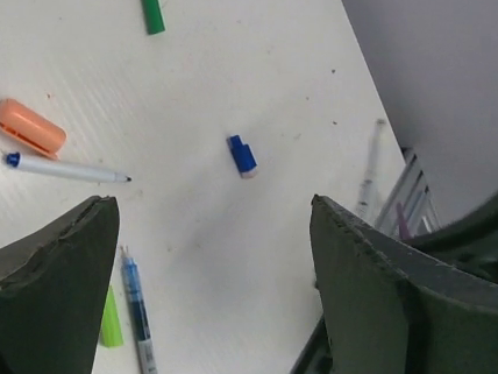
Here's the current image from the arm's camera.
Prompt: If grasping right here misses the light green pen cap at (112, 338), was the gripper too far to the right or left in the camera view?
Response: right

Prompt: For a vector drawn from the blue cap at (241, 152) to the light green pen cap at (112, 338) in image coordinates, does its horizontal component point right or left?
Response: left

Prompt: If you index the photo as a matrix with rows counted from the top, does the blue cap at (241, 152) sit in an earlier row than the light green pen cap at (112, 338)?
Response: yes

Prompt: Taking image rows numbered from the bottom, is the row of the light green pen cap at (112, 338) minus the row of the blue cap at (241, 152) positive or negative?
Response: negative

